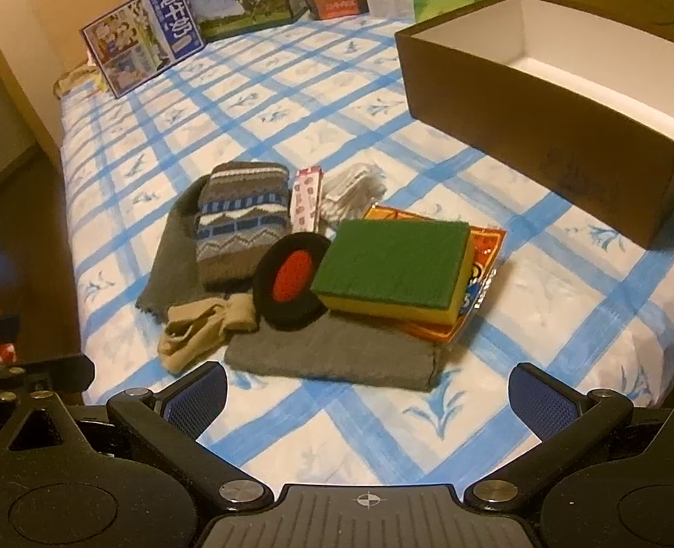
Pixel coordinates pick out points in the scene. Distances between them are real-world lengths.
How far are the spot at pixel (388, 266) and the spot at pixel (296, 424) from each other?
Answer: 13.4cm.
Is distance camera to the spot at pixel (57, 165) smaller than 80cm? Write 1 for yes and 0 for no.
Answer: 0
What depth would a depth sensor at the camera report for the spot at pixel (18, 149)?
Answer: 235.2cm.
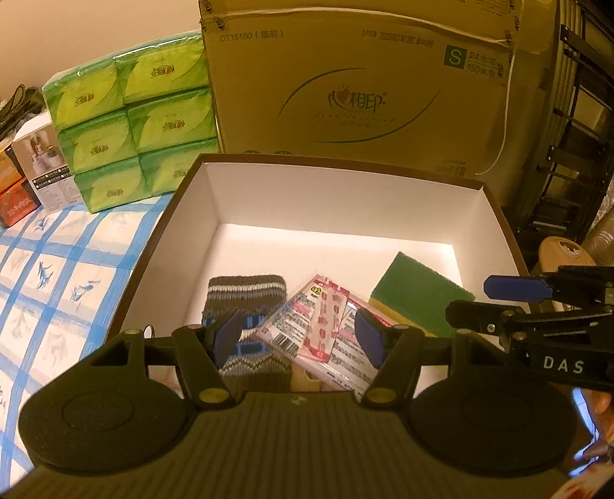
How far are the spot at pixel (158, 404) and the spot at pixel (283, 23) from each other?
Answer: 35.5cm.
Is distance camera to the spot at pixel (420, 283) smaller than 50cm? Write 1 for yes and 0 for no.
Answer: 1
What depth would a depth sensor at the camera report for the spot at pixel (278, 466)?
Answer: 4.0cm.
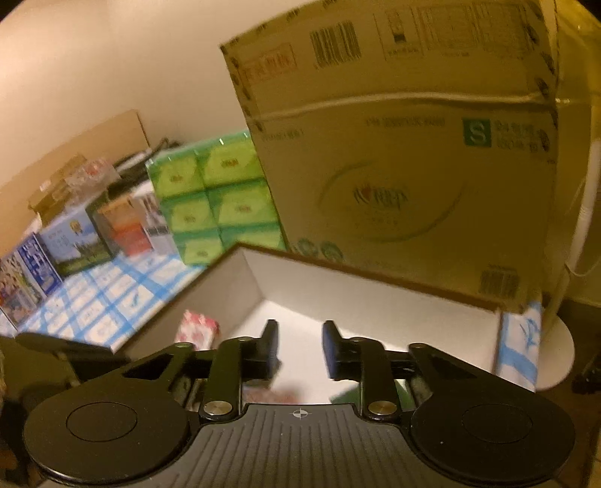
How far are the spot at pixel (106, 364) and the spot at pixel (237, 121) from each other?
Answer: 114.6cm.
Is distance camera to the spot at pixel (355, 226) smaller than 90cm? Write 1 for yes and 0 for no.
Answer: 1
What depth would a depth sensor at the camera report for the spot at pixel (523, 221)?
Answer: 22.6cm.
